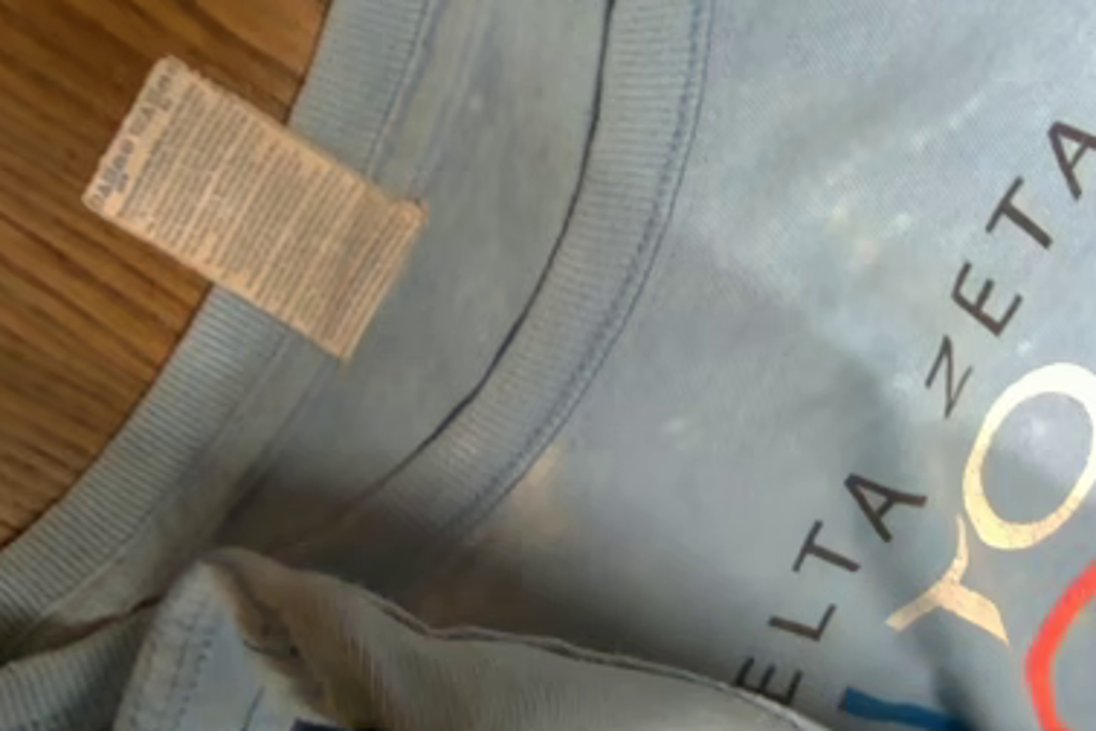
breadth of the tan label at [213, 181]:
2.6 centimetres
